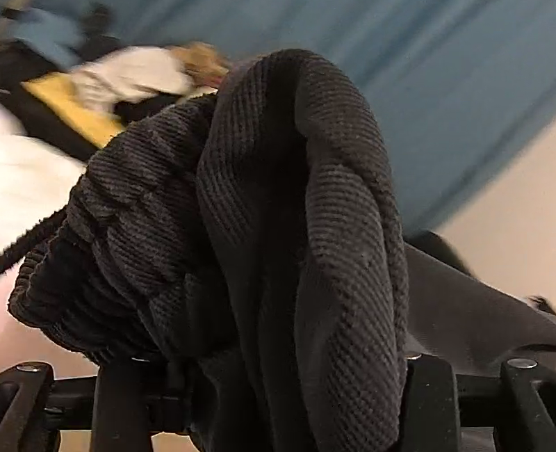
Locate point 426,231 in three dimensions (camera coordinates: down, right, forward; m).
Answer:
(0.023, 0.594, 2.048)

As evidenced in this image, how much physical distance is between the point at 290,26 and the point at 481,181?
0.992 m

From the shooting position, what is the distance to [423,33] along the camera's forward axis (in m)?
1.547

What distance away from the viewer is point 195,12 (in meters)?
1.406

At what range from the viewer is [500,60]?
167.2cm

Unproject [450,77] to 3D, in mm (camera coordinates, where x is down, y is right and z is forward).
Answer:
(-506, 594, 1682)

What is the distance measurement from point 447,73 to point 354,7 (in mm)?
418

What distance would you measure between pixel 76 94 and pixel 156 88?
0.182 m

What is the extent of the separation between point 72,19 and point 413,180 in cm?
130.9

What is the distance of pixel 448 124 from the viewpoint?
5.894 ft

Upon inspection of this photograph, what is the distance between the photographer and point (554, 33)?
5.382 feet

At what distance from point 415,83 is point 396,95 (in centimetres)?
7.9

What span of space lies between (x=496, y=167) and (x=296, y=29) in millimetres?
982

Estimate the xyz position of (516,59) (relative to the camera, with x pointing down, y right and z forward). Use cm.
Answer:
(-59.3, 86.1, 168.1)

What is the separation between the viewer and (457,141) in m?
1.844

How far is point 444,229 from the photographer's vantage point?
2.027 meters

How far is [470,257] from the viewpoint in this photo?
1856 mm

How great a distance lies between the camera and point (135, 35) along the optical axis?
1.407 meters
